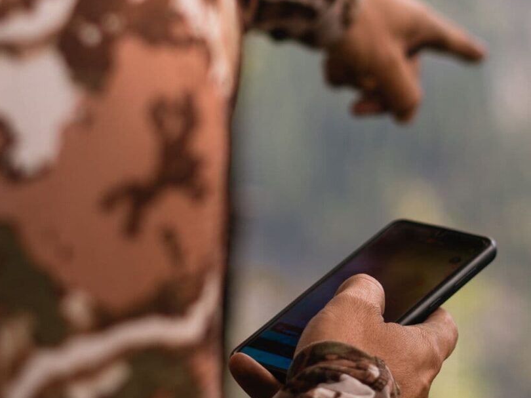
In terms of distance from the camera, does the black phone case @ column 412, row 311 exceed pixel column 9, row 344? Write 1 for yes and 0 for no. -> 1
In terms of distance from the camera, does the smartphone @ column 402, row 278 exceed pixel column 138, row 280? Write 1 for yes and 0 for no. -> 1
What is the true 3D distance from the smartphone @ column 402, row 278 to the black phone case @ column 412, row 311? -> 1.9 in
